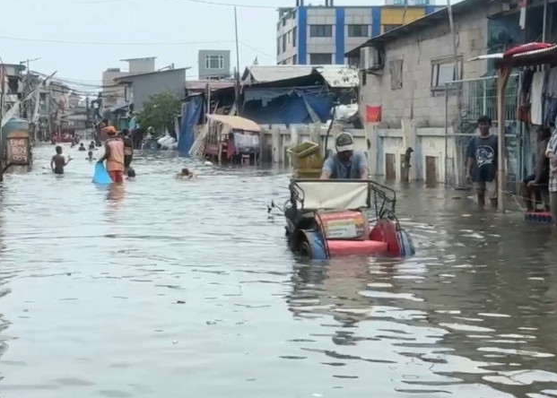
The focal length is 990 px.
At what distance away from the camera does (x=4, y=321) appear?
786 centimetres

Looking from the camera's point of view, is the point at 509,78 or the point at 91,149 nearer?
the point at 509,78

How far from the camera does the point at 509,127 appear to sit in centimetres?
1982

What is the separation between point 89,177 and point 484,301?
2276 cm

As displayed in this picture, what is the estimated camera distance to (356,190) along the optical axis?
1152cm

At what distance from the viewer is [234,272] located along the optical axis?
34.4ft

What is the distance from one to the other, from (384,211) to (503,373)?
574 cm

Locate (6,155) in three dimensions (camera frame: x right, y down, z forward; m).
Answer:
(-9.54, -1.53, 34.93)

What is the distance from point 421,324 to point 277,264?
3.49 m

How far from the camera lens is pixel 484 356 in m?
6.57

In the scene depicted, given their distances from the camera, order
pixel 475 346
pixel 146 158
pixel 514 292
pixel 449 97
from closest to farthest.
1. pixel 475 346
2. pixel 514 292
3. pixel 449 97
4. pixel 146 158

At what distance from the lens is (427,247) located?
1247cm

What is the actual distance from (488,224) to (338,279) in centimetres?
601

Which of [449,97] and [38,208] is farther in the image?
[449,97]

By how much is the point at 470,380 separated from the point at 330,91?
122 ft

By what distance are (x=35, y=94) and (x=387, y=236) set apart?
59227 mm

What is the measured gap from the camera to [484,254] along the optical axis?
11.8 m

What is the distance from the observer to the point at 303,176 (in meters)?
19.5

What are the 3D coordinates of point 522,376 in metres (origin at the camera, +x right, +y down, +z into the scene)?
(1.49, 1.08, 6.06)

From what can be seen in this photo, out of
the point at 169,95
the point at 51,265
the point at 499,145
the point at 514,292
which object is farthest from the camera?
the point at 169,95

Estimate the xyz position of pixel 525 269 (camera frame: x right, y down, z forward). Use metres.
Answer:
(2.62, 0.75, 10.52)

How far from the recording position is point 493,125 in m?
20.4

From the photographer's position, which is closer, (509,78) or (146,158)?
(509,78)
